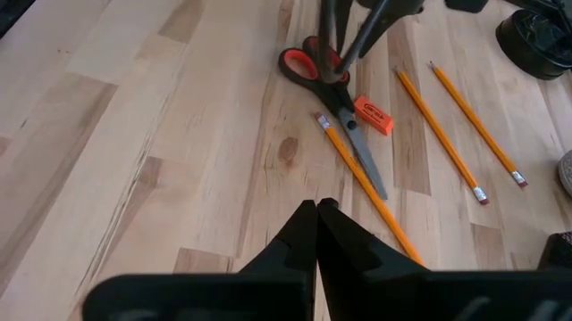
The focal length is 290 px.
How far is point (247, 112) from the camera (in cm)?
26.9
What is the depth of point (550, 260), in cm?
28.5
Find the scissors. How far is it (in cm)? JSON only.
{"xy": [332, 94], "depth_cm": 29.8}
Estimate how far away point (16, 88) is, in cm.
21.9
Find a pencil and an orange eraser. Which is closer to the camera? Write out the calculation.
Pencil: at (509, 165), depth ~ 33.7 cm
Orange eraser: at (368, 111), depth ~ 30.4 cm
Compare the depths: 30.4 < 33.7
Closer: orange eraser
